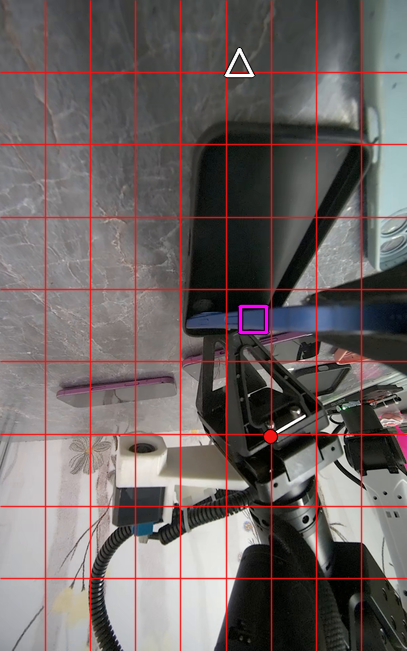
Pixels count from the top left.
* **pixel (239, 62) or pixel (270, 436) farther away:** pixel (270, 436)
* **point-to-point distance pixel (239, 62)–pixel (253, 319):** 3.5 in
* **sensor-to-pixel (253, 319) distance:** 3.7 in
